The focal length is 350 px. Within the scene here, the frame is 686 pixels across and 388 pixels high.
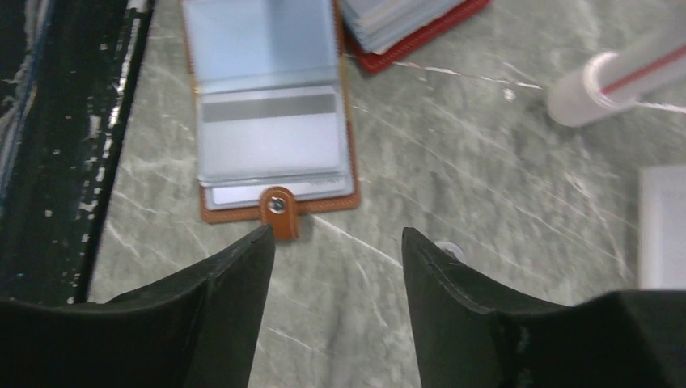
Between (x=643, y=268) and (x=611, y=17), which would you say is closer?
(x=643, y=268)

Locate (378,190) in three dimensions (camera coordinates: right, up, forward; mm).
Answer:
(20, 1, 235)

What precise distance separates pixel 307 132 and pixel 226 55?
0.073m

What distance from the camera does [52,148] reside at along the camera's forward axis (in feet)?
0.767

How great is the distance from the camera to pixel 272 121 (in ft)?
0.736

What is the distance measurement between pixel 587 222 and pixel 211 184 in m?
0.250

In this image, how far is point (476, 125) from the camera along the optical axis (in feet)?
0.788

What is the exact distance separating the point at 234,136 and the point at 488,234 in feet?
0.584

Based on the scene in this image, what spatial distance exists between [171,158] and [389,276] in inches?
6.53

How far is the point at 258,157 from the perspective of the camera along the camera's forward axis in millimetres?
223

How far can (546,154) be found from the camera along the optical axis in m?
0.239

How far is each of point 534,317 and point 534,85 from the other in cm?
24.5

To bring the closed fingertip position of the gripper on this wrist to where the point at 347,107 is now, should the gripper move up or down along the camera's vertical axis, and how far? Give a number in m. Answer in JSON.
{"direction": "up", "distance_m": 0.077}

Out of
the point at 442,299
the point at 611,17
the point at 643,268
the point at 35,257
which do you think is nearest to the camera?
the point at 442,299

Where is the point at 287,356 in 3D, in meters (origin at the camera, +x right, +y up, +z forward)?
(-0.040, -0.105, 0.225)

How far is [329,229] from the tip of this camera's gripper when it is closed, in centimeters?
8.4

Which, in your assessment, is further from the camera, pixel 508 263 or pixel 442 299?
pixel 508 263

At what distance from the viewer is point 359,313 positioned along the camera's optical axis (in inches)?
8.96

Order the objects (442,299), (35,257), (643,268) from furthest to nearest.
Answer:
(35,257)
(643,268)
(442,299)

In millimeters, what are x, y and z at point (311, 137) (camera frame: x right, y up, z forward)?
(-24, 35, 223)

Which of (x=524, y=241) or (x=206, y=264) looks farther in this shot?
(x=524, y=241)

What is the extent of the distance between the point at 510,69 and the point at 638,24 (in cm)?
10.0

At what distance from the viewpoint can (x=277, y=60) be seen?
0.747ft

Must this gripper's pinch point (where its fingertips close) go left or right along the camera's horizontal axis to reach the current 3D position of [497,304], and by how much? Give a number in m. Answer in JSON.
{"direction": "right", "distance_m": 0.035}

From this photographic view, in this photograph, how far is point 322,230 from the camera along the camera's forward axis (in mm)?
232

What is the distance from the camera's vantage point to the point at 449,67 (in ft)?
0.799

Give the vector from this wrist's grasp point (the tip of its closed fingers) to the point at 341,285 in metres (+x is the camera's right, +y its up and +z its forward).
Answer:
(0.001, -0.042, 0.080)
